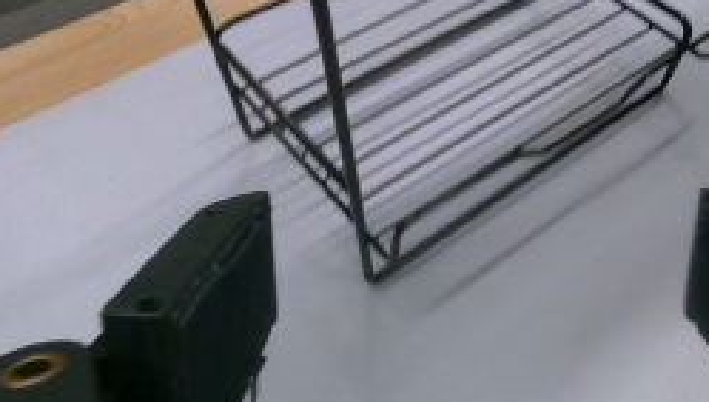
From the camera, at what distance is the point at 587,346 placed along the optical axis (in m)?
0.237

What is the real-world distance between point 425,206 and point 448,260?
1.18 inches

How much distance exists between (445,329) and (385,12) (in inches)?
8.32

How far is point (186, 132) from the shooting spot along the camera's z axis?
0.325 m

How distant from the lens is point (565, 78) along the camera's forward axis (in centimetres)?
33.0

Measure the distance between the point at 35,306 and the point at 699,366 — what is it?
0.884 feet

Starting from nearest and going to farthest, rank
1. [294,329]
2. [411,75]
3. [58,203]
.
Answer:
[294,329]
[58,203]
[411,75]

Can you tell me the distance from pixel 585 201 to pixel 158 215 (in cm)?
19.8

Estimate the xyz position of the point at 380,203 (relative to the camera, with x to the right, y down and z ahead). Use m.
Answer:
(0.013, 0.001, 0.287)

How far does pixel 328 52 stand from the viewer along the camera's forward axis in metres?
0.160

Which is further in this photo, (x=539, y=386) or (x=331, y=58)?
(x=539, y=386)

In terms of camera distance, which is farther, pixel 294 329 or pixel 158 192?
pixel 158 192

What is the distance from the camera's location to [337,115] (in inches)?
7.01

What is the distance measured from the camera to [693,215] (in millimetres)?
270

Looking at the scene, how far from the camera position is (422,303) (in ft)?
0.837

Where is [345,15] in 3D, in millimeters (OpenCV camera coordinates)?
(-4, -113, 377)

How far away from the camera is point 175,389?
7.0cm

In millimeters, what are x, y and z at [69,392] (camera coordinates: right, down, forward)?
(-28, 19, 63)

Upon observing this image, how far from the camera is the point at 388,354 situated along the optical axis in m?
0.243

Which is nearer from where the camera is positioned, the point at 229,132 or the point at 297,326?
the point at 297,326

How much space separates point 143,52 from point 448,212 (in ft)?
0.746

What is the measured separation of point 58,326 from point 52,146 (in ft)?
0.349

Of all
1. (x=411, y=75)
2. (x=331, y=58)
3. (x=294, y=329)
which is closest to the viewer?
(x=331, y=58)
